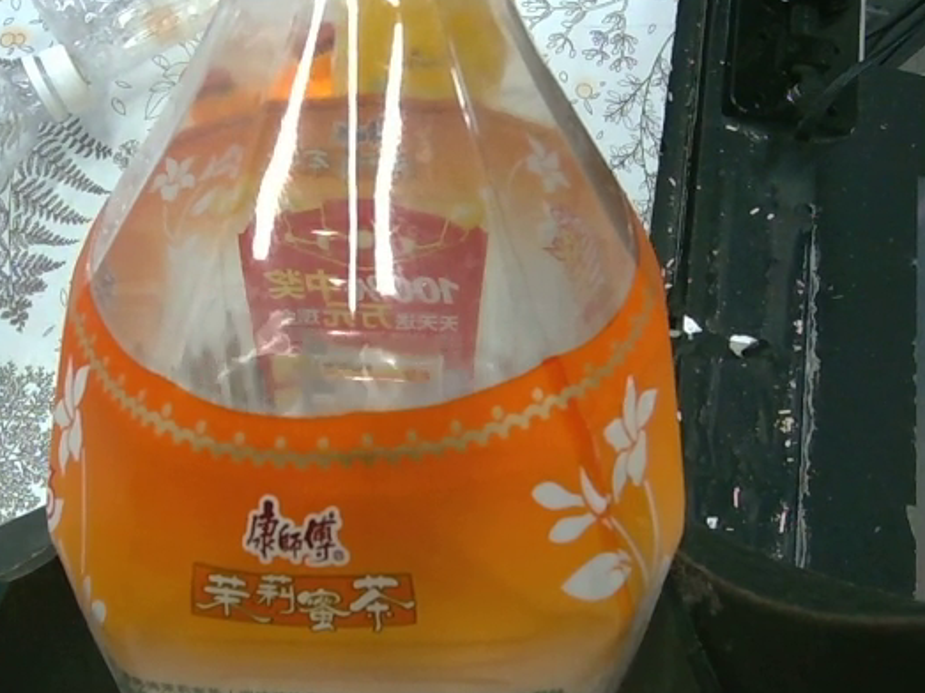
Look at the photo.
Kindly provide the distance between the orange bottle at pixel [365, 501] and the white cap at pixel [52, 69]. Approximately 0.338 metres
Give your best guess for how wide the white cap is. Approximately 0.021 metres
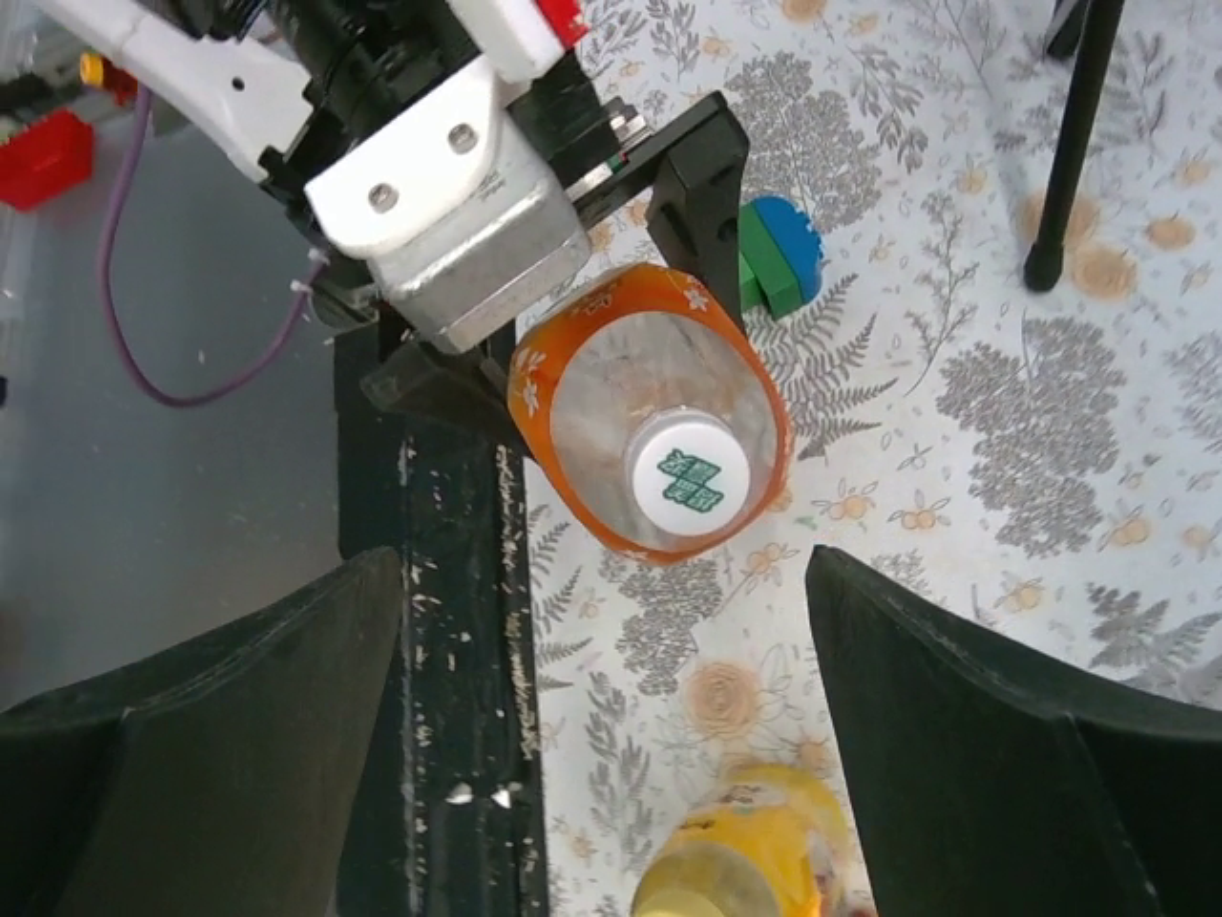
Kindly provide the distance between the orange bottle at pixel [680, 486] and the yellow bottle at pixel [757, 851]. Approximately 0.129 metres
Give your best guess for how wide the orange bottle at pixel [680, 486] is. Approximately 0.074 metres
